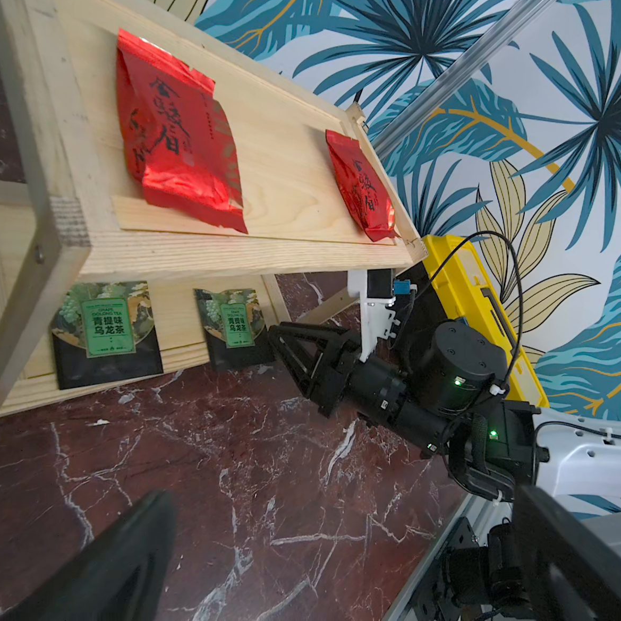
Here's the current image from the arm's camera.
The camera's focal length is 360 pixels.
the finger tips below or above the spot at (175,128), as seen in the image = below
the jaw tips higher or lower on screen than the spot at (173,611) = higher
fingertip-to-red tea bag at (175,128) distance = 17.6 centimetres
